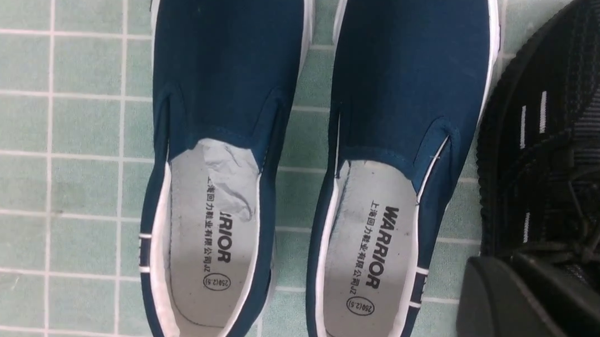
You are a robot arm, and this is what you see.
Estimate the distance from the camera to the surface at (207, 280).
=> 12.1 in
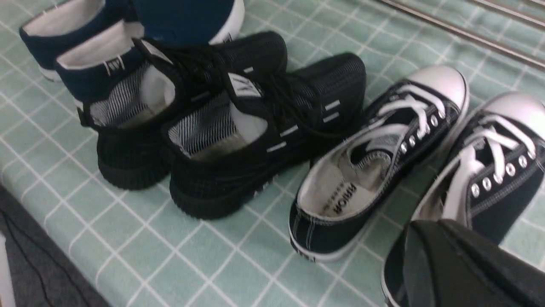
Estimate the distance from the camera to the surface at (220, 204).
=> 14.8 in
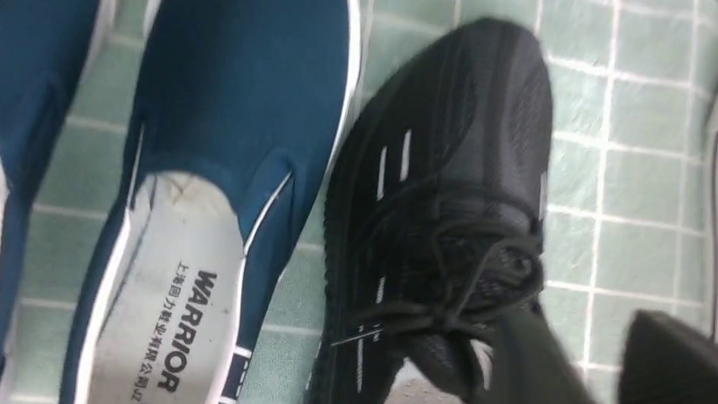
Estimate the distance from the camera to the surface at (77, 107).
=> 11.8 in
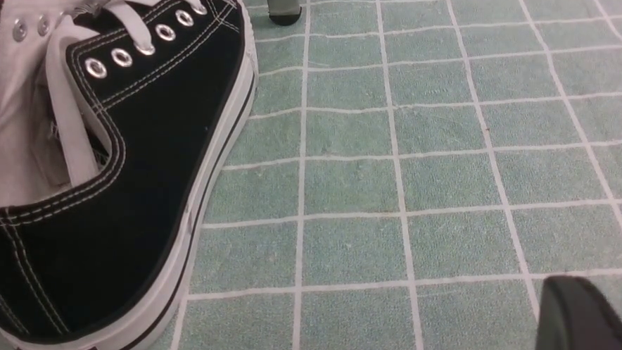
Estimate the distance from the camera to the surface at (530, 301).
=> 9.9 in
